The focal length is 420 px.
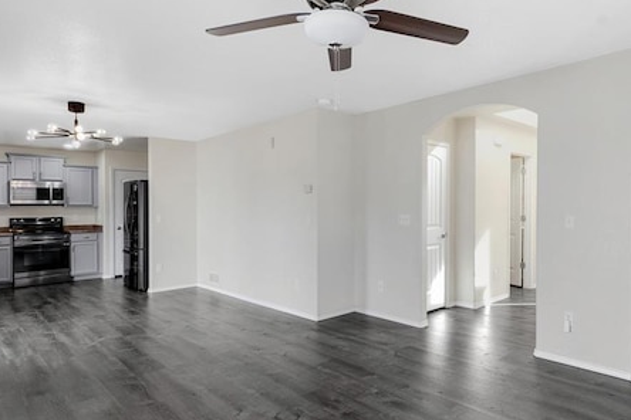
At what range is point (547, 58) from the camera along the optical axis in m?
3.11

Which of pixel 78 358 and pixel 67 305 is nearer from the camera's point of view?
pixel 78 358

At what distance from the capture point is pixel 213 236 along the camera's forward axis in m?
6.97

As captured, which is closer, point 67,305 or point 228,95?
point 228,95

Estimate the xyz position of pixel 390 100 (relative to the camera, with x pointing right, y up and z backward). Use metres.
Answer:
(0.84, 1.21, -4.55)

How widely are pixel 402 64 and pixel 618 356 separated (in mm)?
2887

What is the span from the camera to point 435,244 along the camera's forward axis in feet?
17.1

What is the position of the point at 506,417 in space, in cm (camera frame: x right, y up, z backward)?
(122, -133, -247)

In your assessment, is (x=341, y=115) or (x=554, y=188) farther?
(x=341, y=115)

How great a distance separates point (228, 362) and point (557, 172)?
129 inches

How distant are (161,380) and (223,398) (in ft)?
2.12

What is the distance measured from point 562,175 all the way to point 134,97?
422 cm

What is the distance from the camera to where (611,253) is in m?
2.98

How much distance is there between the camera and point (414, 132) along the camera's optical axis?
4.59 meters

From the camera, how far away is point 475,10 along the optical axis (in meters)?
2.43

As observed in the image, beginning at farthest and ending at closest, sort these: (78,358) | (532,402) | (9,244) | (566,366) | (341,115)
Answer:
(9,244) > (341,115) > (78,358) > (566,366) > (532,402)

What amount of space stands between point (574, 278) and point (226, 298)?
4.66 m

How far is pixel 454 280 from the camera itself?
542 cm

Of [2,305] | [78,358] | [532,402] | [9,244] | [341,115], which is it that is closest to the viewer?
[532,402]

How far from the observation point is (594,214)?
3.08 m

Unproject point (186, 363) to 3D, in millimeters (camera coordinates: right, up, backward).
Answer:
(-1083, -1332, -3684)

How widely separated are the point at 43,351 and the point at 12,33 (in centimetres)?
277

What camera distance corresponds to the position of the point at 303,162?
5.13 metres
